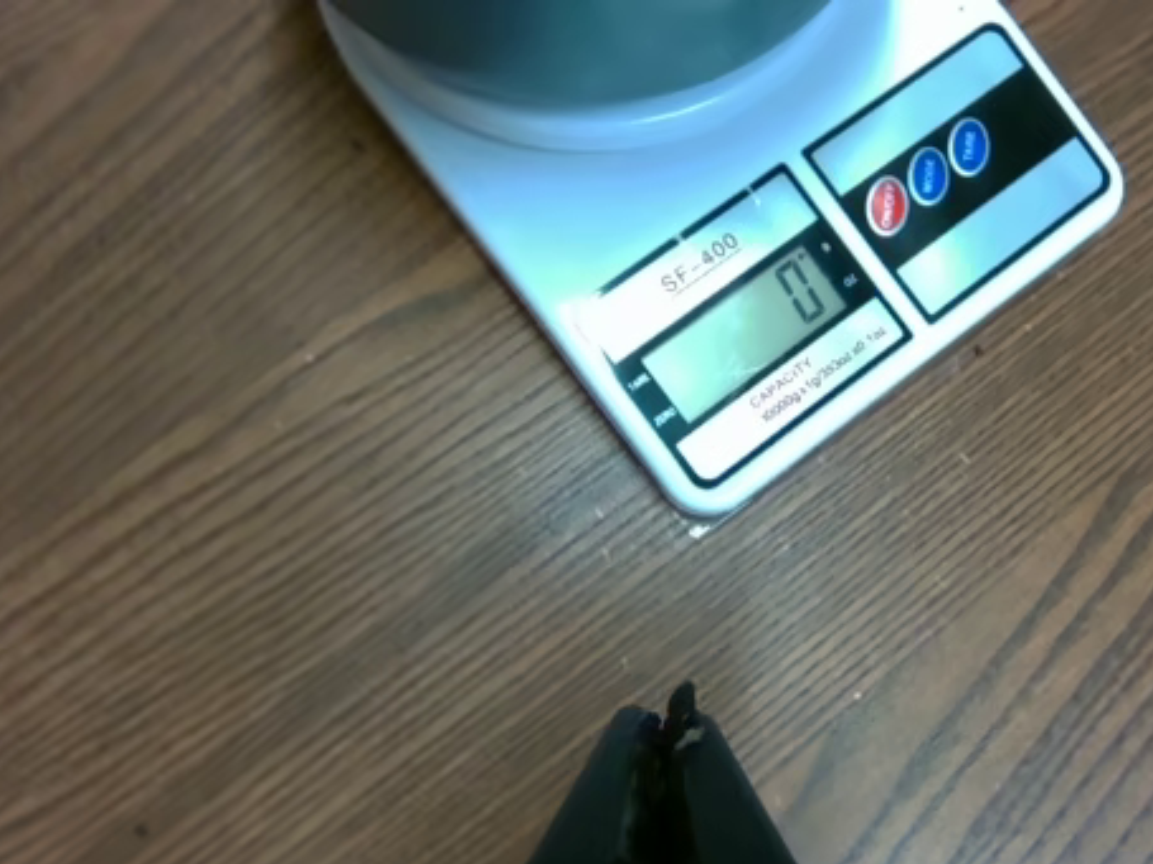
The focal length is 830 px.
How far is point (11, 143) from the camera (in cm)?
22.5
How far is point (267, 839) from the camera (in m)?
0.194
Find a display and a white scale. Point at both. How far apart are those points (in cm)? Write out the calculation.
Display: at (748, 330), depth ≈ 20.5 cm
White scale: at (753, 257), depth ≈ 20.6 cm
Gap across the image ≈ 1.9 cm
Depth gap = 20.6 − 20.5 = 0.1 cm
Distance = √(gap across the image² + depth gap²) = √(1.9² + 0.1²) = 1.9 cm
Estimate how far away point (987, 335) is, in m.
0.226
